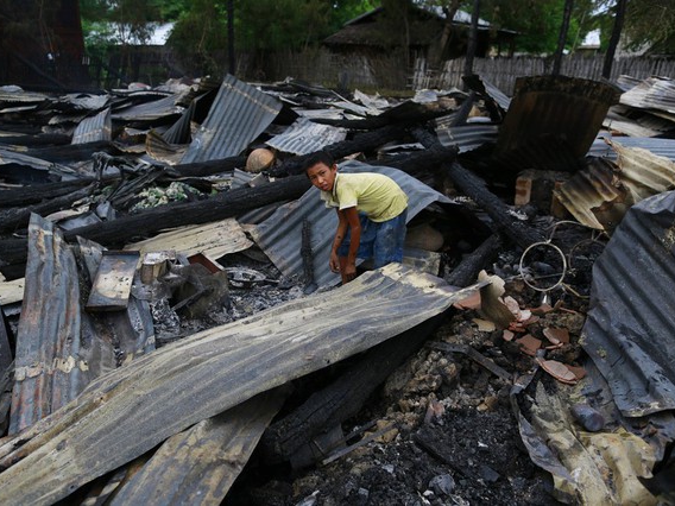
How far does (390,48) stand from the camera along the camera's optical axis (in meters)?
22.5

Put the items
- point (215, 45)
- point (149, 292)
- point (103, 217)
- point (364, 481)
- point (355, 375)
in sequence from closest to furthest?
point (364, 481), point (355, 375), point (149, 292), point (103, 217), point (215, 45)

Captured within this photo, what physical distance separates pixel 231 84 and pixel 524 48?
82.0 feet

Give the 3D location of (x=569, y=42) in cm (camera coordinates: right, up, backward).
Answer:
(1509, 1371, -3373)

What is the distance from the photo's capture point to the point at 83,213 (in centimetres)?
554

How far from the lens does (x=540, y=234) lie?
474 cm

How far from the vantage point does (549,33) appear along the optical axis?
27.1 metres

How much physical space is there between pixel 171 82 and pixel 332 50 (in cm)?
1113

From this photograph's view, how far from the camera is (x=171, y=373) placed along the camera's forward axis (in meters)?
2.60

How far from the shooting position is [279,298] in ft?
15.2

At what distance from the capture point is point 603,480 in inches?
89.4

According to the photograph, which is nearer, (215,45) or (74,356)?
(74,356)

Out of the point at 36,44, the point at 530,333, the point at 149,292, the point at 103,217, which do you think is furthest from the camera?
the point at 36,44

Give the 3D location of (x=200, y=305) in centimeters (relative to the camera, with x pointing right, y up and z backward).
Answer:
(-112, -43, -416)

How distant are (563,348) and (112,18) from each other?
76.5ft

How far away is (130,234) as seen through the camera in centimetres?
512

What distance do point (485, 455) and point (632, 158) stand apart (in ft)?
10.9

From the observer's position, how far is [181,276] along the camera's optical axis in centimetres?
425

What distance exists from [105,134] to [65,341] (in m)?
6.53

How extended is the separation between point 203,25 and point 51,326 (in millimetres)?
21327

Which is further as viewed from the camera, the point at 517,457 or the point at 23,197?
the point at 23,197

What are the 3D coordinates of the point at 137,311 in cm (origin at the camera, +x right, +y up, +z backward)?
(-147, -43, -375)

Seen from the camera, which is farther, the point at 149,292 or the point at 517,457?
the point at 149,292
